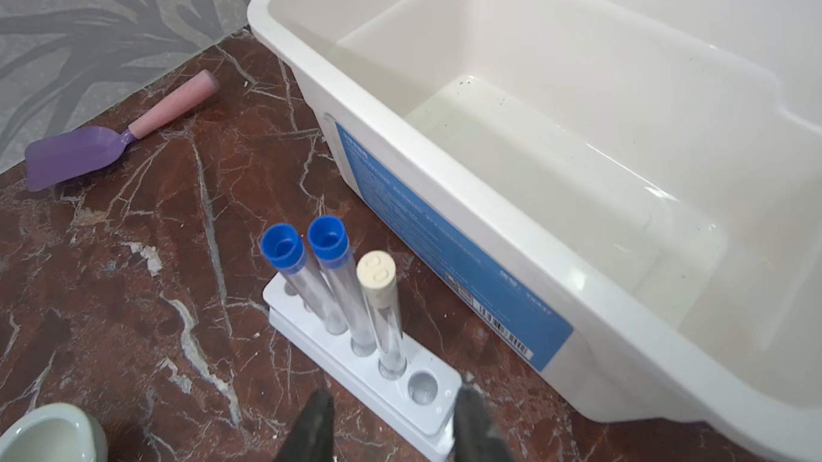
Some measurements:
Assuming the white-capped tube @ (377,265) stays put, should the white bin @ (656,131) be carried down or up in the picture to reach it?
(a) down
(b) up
(a) down
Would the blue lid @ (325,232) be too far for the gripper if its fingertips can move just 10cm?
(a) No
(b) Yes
(a) No
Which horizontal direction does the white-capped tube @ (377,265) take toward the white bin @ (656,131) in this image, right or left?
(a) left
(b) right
(b) right
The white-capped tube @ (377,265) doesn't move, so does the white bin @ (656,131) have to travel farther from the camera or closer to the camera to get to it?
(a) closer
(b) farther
(a) closer
